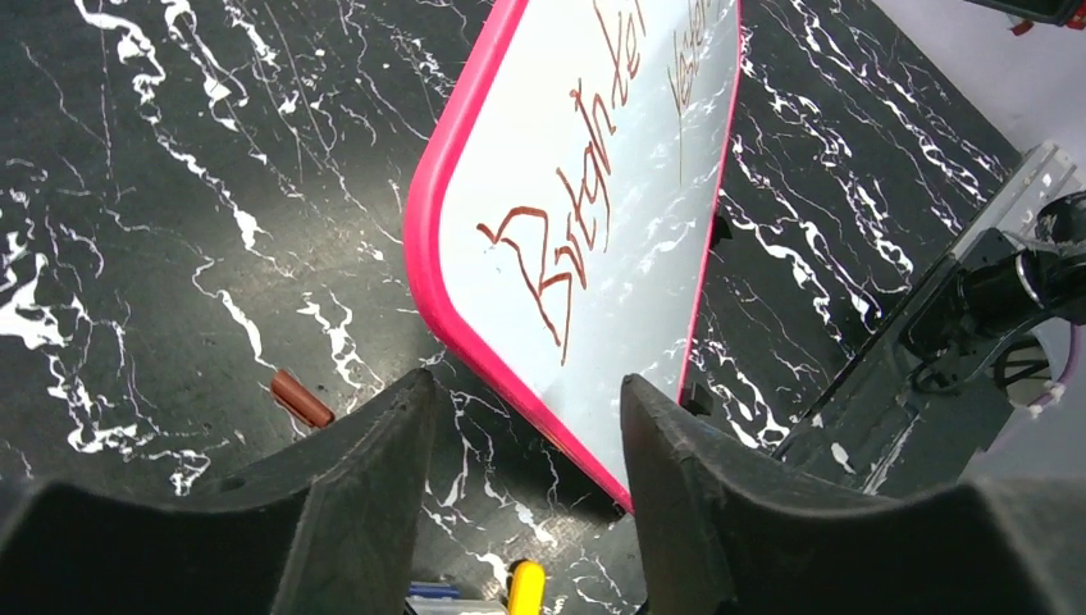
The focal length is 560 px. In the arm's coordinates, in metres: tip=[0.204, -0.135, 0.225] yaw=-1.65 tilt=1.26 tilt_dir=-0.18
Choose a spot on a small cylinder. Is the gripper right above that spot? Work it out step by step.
Small cylinder: pixel (301, 399)
Spot straight below the gripper: (524, 378)
Offset right in the picture ≈ -0.078 m
Offset up in the picture ≈ 0.031 m, ignoring height (the point only appears below the landing spot because of the viewpoint)
Picture right, in the arm's axes = (cos(yaw), sin(yaw)) = (cos(-1.65), sin(-1.65)) = (-0.079, -0.997)
Picture up, in the arm's axes = (-sin(yaw), cos(yaw)) = (0.997, -0.079)
Move = offset right · picture right + offset up · picture up = -0.078 · (-0.079, -0.997) + 0.031 · (0.997, -0.079) = (0.037, 0.075) m
Target = tip + move = (0.204, -0.135) + (0.037, 0.075) = (0.241, -0.060) m
Length of the move = √(0.037² + 0.075²) = 0.084 m
Lined up (within 0.02 m)? 0.084 ≥ 0.02, so no
